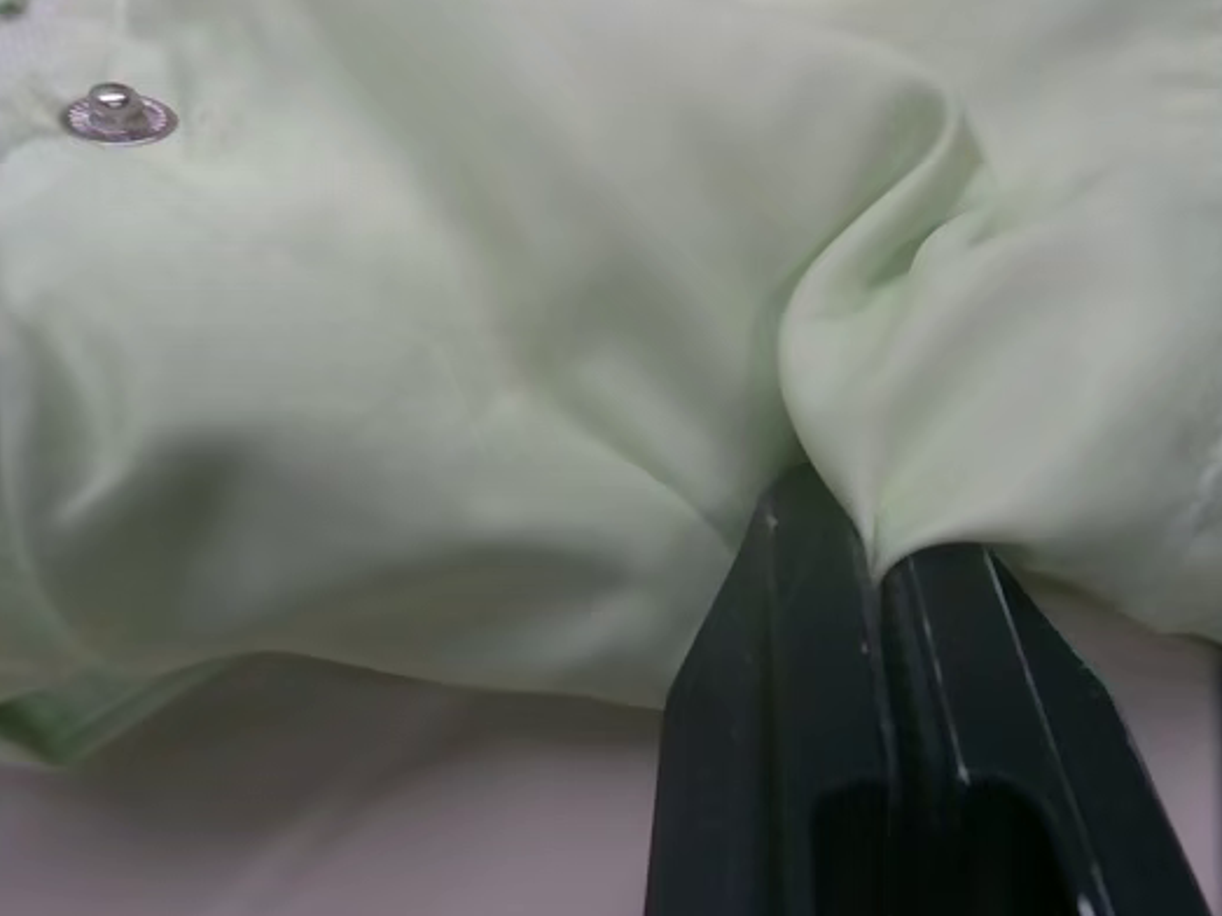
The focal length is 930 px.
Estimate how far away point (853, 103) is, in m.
0.095
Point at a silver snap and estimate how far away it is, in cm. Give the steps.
Location: (115, 113)
Endpoints: (61, 113), (174, 113)
Size in pixels = 174 - 61 = 113 px
True size: about 1.2 cm
Distance = focal length * true size / size in pixels = 930 * 1.2 / 113 = 9.9 cm
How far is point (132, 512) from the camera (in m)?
0.071
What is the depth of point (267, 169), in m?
0.093
